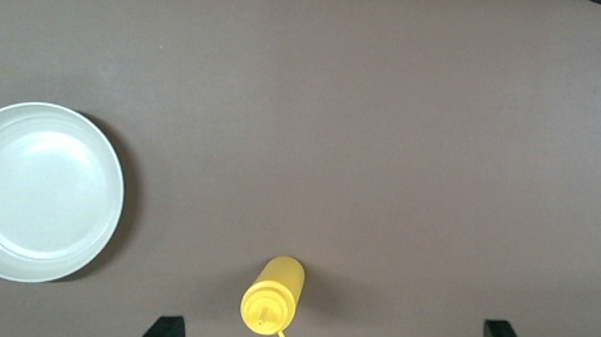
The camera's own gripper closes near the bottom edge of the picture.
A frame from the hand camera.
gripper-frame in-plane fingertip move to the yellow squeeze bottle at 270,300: left by 7 cm / down by 11 cm
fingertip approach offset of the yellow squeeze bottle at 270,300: 27 cm
